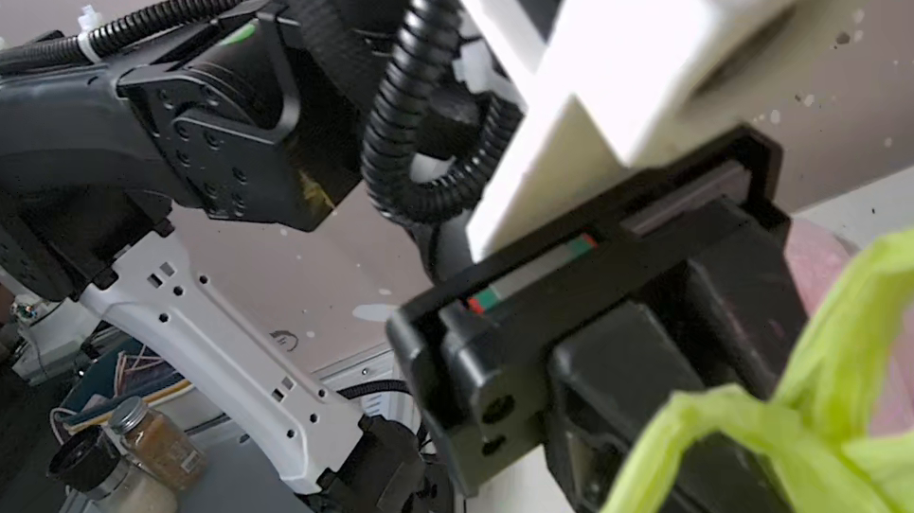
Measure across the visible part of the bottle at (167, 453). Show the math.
Actual span ≈ 12.3 cm
Opposite edges: (116, 407), (196, 480)
Span in pixels = √((196 - 116)² + (480 - 407)²) = 108 px
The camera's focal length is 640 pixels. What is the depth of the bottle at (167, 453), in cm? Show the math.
Depth = focal length · actual span / span in pixels = 640 · 12.3 / 108 = 72.9 cm
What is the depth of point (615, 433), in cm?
12.7
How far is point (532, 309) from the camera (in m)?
0.134
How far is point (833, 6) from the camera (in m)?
0.077
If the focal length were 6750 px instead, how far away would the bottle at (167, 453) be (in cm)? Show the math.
Depth = focal length · actual span / span in pixels = 6750 · 12.3 / 108 = 768.8 cm
